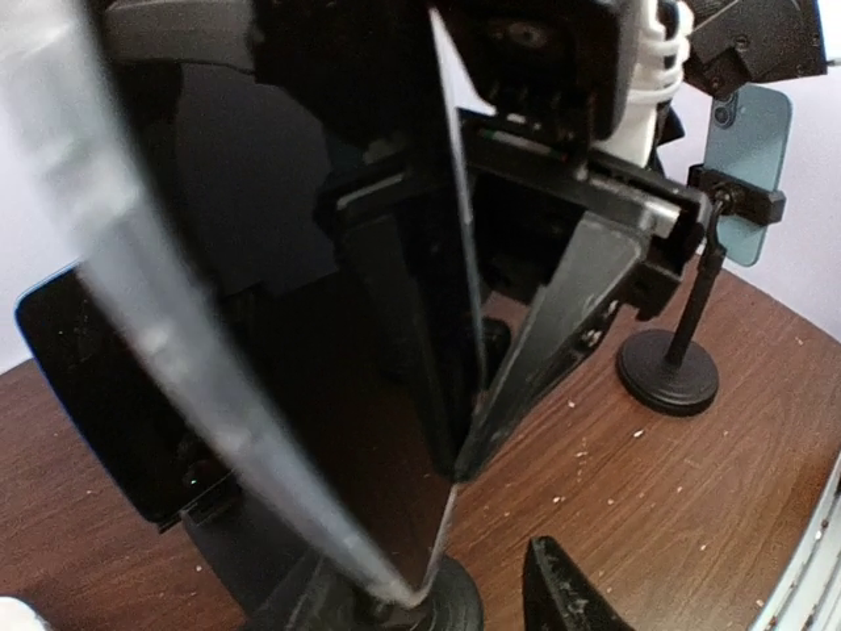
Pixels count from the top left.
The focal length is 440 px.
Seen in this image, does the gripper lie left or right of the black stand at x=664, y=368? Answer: left
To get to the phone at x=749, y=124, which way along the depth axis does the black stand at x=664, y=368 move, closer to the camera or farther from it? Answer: closer
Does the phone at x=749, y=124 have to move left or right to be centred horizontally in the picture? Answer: left
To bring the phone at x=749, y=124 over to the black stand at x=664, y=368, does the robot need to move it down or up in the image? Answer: down
